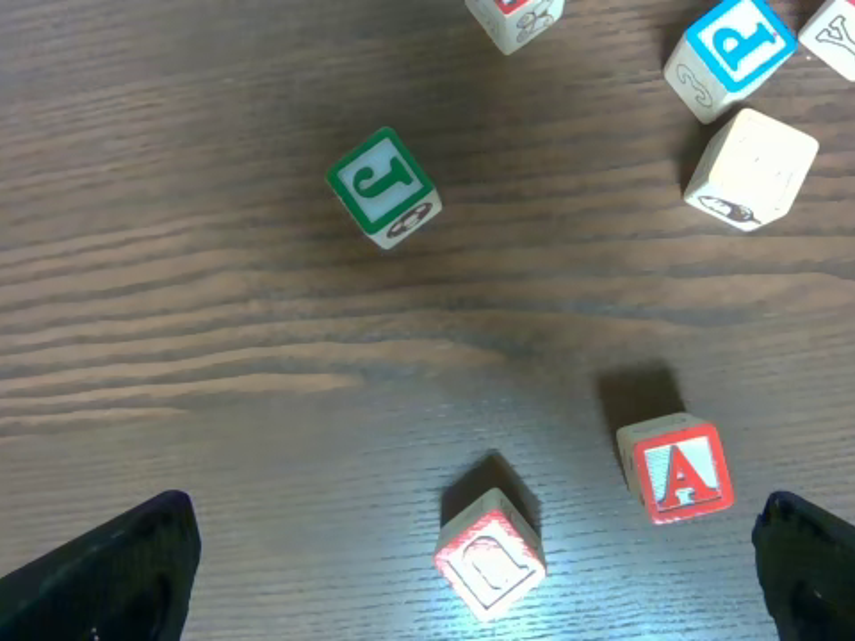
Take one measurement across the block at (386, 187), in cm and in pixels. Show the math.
Actual size ~ 2.9 cm
Endpoints: (352, 213), (418, 165)
Size in pixels = sqrt((418 - 352)**2 + (213 - 165)**2) = 82 px
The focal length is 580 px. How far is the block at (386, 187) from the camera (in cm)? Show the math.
Depth = focal length * actual size / size in pixels = 580 * 2.9 / 82 = 20.5 cm
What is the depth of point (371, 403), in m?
0.23
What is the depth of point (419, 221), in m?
0.23
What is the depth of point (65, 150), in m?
0.24
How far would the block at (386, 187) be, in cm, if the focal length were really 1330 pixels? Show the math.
Depth = focal length * actual size / size in pixels = 1330 * 2.9 / 82 = 47.0 cm
